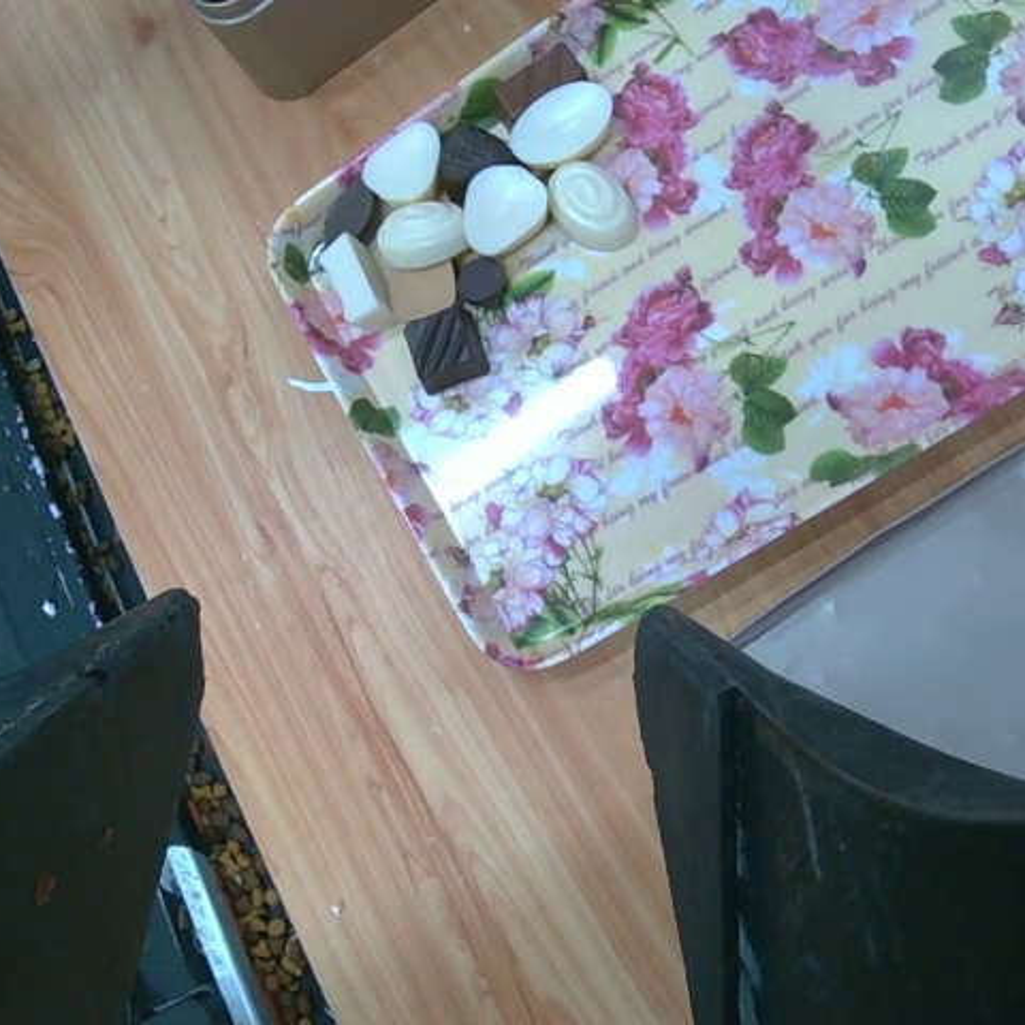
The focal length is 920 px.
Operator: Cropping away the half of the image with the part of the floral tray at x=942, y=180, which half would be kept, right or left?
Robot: left
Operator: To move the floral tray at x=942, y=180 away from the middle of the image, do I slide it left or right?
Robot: right
